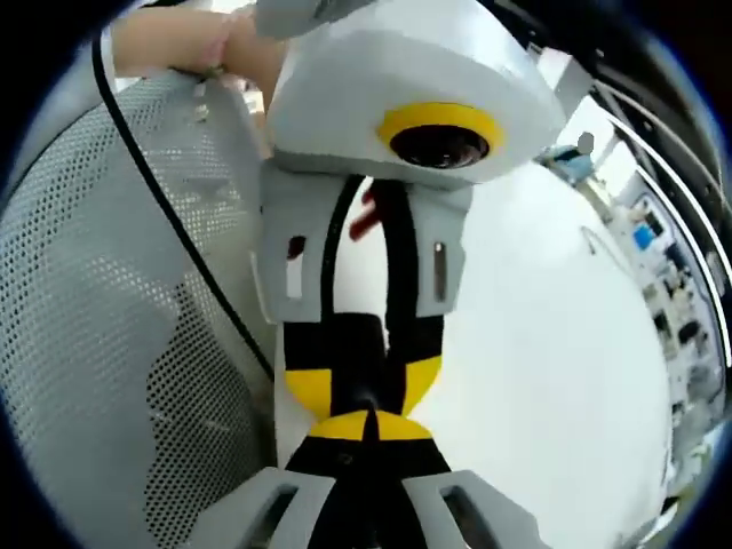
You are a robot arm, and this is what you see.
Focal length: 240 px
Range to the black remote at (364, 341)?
around 13.9 cm

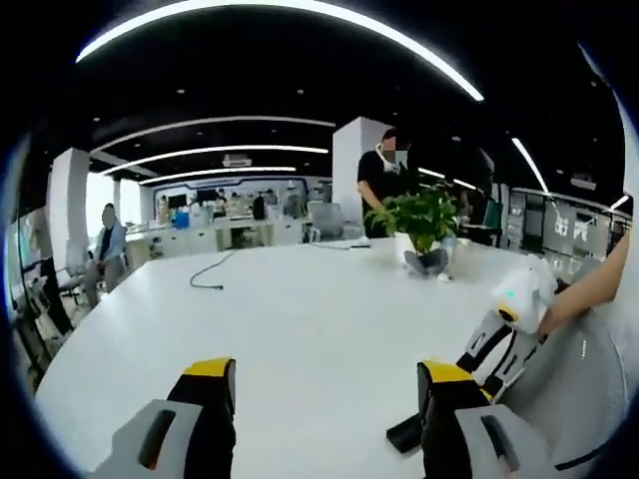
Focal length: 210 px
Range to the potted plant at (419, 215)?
around 71.5 cm

